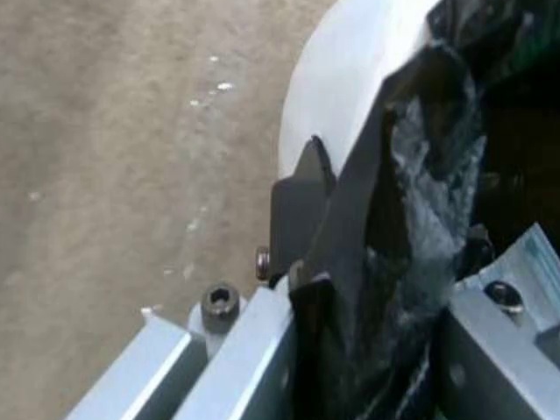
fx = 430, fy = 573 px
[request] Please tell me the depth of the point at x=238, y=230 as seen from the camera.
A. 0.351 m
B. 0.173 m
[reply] A.
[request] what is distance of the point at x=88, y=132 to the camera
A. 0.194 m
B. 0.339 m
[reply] B.
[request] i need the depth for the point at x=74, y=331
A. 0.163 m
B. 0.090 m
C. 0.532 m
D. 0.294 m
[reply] D.
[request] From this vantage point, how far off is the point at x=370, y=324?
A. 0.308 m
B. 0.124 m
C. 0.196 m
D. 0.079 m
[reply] D.
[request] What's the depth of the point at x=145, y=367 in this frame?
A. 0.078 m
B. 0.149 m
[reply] A.
